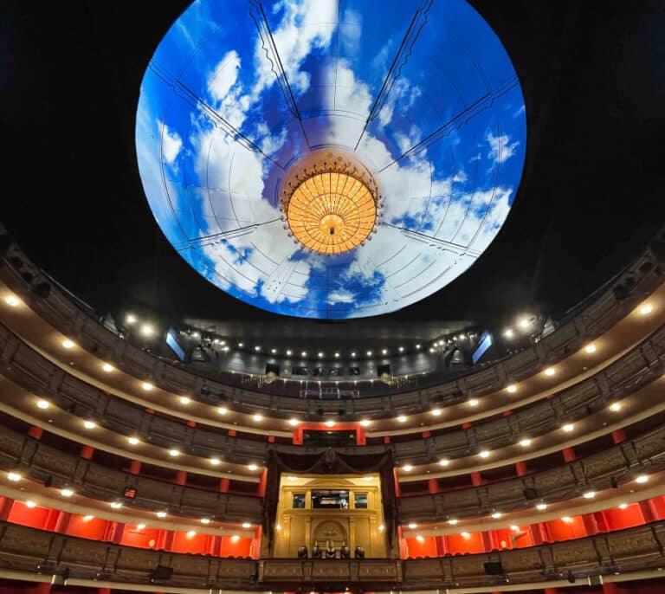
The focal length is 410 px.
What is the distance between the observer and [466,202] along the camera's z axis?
19625mm

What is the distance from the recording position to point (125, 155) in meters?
16.3

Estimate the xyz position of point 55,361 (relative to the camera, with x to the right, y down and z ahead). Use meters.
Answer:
(-12.66, 2.95, 18.98)

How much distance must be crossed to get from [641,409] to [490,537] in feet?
31.2

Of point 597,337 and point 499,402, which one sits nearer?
point 597,337

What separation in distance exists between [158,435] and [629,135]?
24022mm

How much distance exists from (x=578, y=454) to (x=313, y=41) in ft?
72.8

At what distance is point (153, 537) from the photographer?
20.3 meters

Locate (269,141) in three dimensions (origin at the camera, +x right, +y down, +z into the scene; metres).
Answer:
(-2.79, -6.92, 18.47)

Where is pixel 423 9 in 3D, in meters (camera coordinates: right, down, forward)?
(3.35, -10.55, 15.20)

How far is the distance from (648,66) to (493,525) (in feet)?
65.1

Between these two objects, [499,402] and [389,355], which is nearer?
[499,402]

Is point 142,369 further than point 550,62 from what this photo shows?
Yes

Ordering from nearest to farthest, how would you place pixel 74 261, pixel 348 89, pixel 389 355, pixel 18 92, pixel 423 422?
pixel 18 92, pixel 348 89, pixel 74 261, pixel 423 422, pixel 389 355

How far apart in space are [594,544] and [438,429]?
11.0 meters

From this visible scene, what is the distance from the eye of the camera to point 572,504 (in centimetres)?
1786

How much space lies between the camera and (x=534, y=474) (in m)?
18.8

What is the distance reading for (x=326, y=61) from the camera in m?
16.6

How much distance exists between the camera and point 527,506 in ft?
59.8

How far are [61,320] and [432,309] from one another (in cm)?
1888

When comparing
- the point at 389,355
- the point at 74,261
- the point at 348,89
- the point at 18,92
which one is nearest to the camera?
the point at 18,92

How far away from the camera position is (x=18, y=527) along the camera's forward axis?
13070 mm

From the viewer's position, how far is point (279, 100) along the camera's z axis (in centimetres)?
1742
